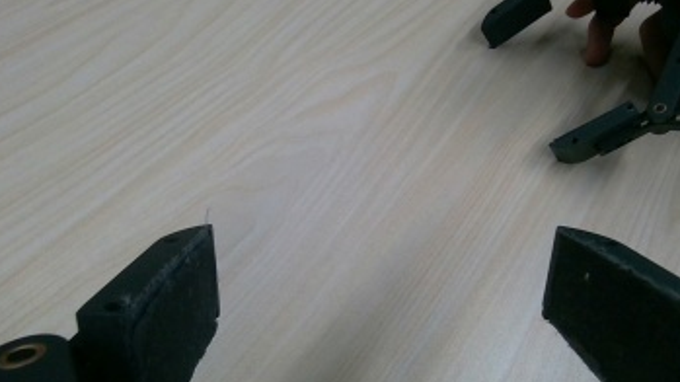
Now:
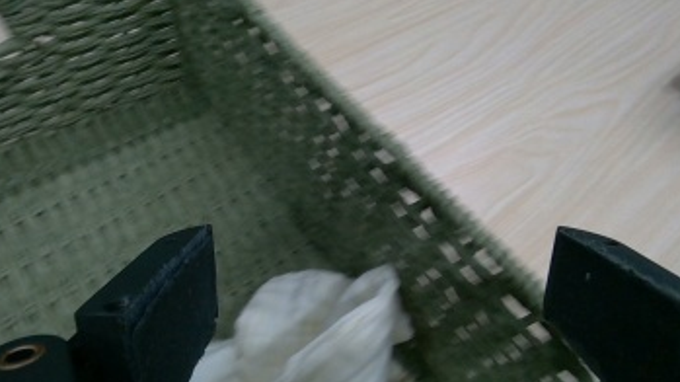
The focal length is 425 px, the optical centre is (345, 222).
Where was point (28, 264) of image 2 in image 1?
out of view
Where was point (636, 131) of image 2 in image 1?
[419, 116]
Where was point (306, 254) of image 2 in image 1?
out of view
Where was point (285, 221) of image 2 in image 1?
out of view
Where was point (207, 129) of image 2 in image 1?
out of view
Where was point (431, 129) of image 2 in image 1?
[87, 182]
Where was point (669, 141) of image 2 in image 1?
[466, 121]
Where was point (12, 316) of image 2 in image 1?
out of view
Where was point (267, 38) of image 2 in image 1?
out of view
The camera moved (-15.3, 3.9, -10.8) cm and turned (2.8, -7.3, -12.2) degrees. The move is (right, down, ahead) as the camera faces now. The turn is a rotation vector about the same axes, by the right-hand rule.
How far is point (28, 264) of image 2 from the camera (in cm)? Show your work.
In image 1: out of view, so can't triangulate
Estimated depth ≈ 23.5 cm
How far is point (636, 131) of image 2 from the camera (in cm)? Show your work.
In image 1: (419, 116)
Lens distortion: small
Without the rotation = (419, 116) rotated by (-2.8, 7.3, 12.2) degrees = (494, 159)
Disparity in x = 494 - 636 = -142 px
Pixels from centre = 494 - 345 = 149 px
Depth = (focal length × move right - pixels from centre × move ahead) / disparity = (425 × (-15.3) - 149 × (-10.8)) / (-142) = (-6502.5 - (-1609.2)) / (-142) = -4893.3 / (-142) = 34.5 cm
